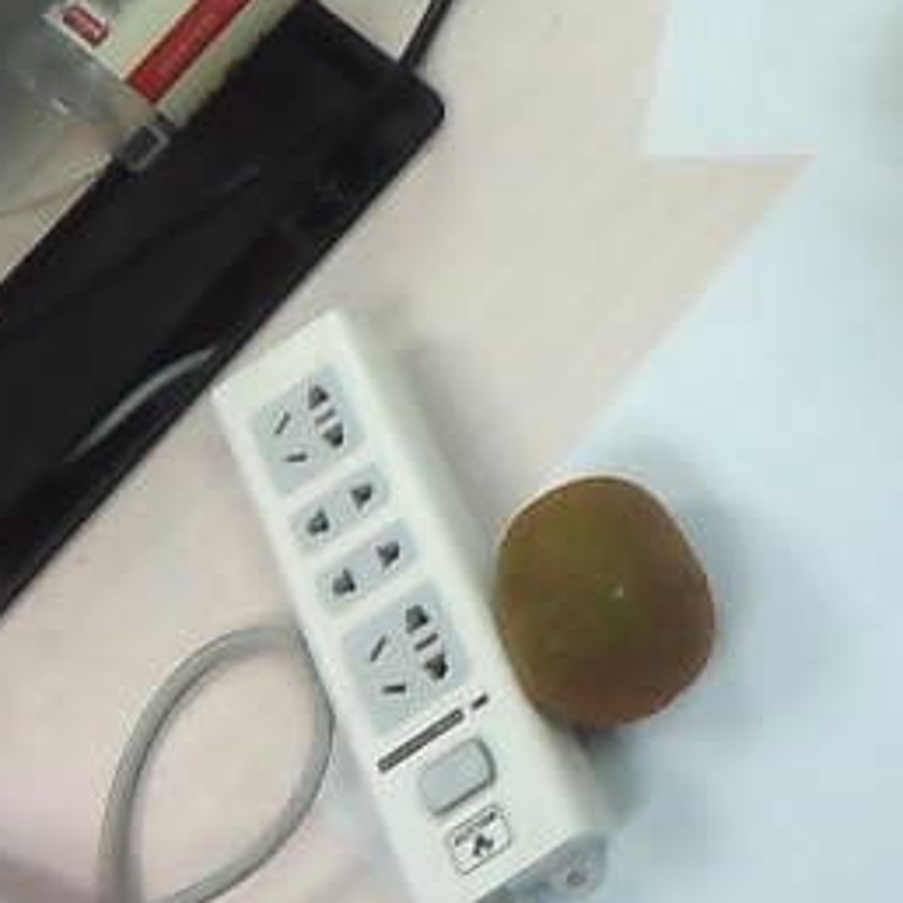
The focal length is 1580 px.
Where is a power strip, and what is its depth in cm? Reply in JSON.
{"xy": [491, 803], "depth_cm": 44.3}
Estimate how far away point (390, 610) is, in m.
0.478
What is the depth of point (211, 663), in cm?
53.3
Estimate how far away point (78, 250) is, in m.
0.617
